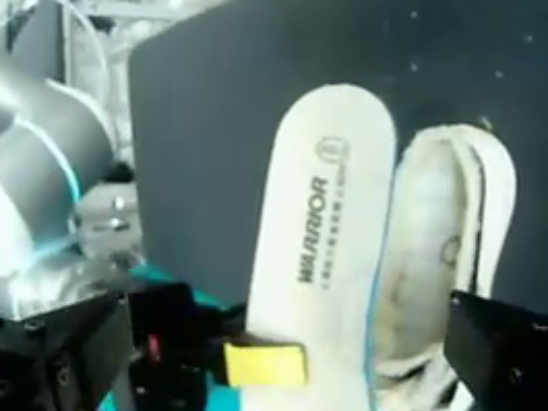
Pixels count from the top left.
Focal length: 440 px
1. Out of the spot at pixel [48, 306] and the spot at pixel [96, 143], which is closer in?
Closer: the spot at pixel [48, 306]
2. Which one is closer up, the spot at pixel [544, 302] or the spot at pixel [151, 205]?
The spot at pixel [544, 302] is closest.
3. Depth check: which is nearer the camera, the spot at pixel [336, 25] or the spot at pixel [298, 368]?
The spot at pixel [298, 368] is the nearer one.
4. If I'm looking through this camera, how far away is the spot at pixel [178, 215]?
646mm or so.
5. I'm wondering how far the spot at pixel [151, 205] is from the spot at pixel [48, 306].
The distance is about 413mm.
